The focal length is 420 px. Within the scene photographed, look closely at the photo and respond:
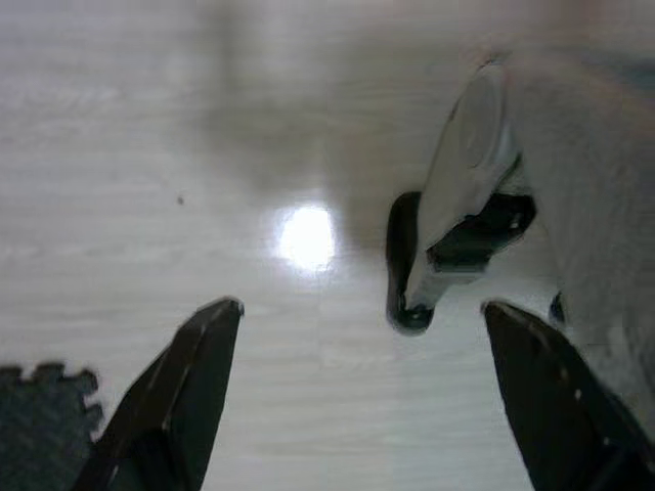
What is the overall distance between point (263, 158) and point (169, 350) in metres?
0.452

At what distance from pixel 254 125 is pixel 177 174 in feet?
0.362

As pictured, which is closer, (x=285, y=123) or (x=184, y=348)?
(x=184, y=348)

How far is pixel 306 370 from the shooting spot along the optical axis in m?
0.579

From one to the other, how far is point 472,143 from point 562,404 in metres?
0.202

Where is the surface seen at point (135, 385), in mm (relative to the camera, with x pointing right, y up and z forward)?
(-34, -24, 73)

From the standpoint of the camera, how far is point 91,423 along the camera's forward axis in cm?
56.4

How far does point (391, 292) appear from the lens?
55.2cm

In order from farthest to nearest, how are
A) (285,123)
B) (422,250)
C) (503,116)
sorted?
(285,123) → (422,250) → (503,116)

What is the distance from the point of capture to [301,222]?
1.756 ft

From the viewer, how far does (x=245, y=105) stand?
1.626 feet

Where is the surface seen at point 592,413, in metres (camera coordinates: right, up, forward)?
(0.044, -0.028, 0.070)

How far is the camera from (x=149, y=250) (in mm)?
522

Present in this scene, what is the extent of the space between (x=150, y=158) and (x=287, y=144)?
0.163 metres

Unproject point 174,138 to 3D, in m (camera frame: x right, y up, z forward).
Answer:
(-0.185, 0.127, 0.495)

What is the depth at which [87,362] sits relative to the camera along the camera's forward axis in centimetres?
55.2

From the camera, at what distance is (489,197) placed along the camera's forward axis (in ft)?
0.863

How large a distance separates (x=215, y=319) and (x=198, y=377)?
16 mm

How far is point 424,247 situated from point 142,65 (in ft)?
1.249

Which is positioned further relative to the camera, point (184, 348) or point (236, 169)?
point (236, 169)

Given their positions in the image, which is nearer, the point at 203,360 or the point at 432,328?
the point at 203,360

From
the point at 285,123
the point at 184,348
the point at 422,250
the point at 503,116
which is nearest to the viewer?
the point at 184,348

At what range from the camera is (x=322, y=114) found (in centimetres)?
50.6
